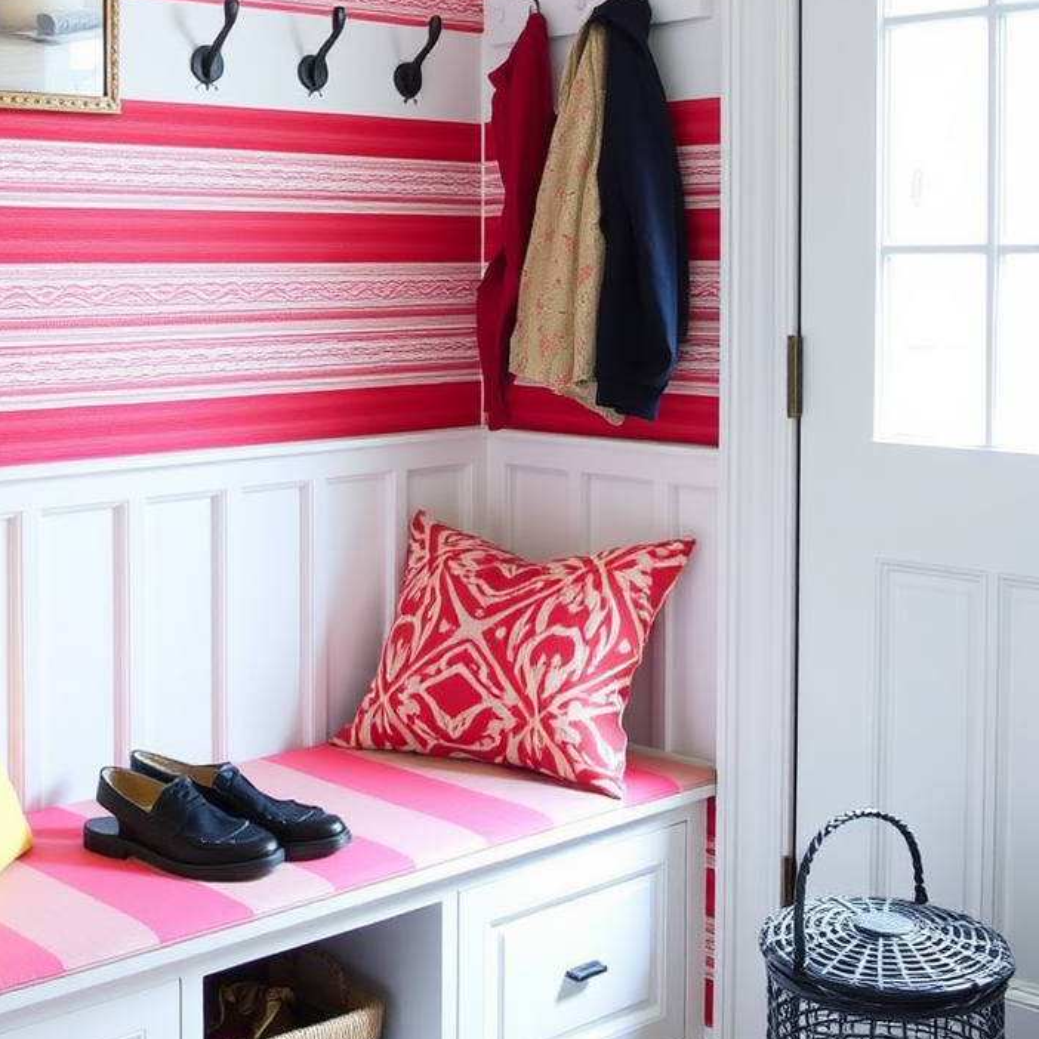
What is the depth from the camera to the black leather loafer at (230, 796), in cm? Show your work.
Edge pixels: (132, 751), (339, 851)
True span parallel to the image plane ≈ 32.1 cm
Span in the image = sqrt((339 - 132)^2 + (851 - 751)^2) = 230 px
Focal length ≈ 1810 px
Distance = focal length * true span / span in the image = 1810 * 32.1 / 230 = 252.6 cm
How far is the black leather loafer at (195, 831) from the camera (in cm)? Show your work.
Edge pixels: (97, 802), (283, 855)
True span parallel to the image plane ≈ 25.9 cm
Span in the image = sqrt((283 - 97)^2 + (855 - 802)^2) = 193 px
Distance = focal length * true span / span in the image = 1810 * 25.9 / 193 = 242.9 cm
